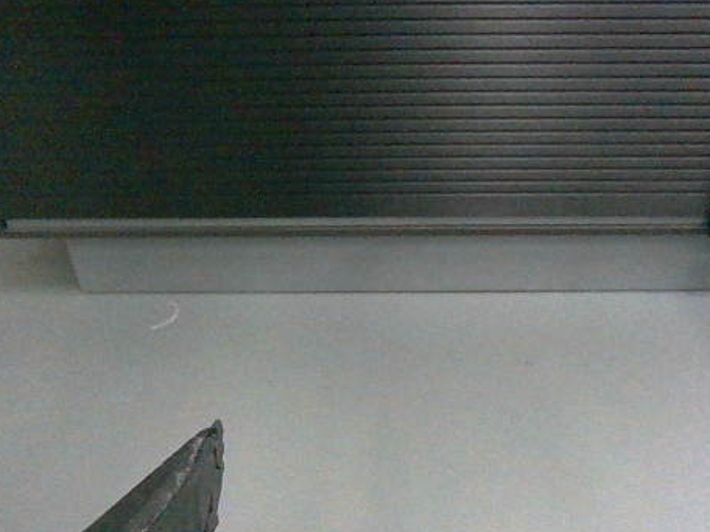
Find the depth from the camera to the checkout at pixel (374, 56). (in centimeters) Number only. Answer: 103.6
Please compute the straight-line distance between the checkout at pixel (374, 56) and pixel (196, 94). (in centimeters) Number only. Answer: 30.5
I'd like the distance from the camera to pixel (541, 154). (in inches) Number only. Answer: 42.2
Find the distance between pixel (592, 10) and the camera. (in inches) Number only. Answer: 37.9
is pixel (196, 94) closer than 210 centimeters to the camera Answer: yes
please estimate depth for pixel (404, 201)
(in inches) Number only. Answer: 45.0
